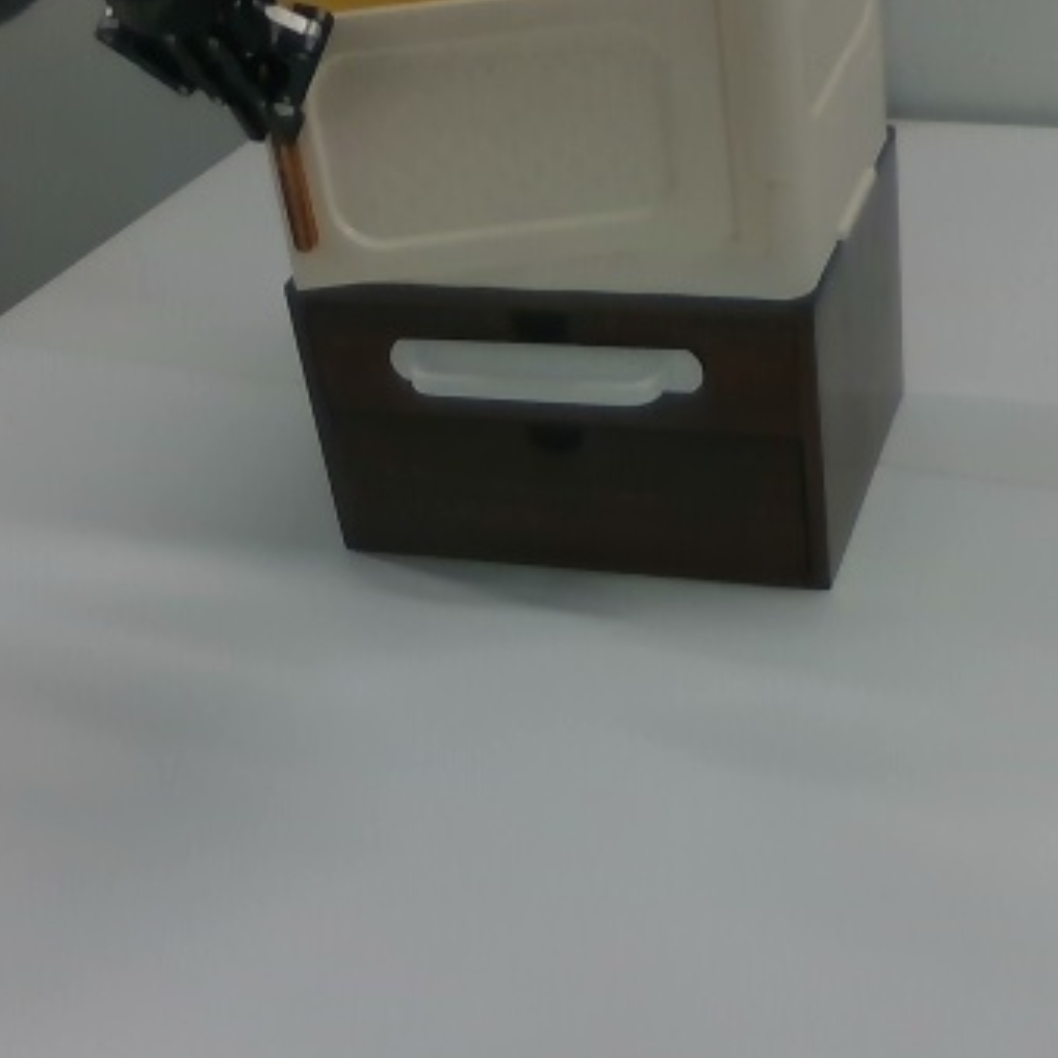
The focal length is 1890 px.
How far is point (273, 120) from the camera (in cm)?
102.8
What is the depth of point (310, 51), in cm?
95.4
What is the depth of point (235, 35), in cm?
95.9
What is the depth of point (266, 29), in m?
0.951
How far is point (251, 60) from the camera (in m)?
0.980
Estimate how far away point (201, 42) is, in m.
0.974
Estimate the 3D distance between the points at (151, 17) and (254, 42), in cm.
6.1
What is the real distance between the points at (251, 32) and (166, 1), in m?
0.057
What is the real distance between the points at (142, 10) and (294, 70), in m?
0.089
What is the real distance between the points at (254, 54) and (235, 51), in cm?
1.0
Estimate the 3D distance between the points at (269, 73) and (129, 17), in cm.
10.4
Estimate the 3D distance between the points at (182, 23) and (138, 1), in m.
0.024
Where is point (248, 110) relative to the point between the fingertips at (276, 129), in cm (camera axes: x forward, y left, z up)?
-2.1, 1.2, 0.6
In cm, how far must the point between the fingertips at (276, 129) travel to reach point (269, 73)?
5.2
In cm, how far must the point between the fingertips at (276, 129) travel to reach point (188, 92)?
5.7
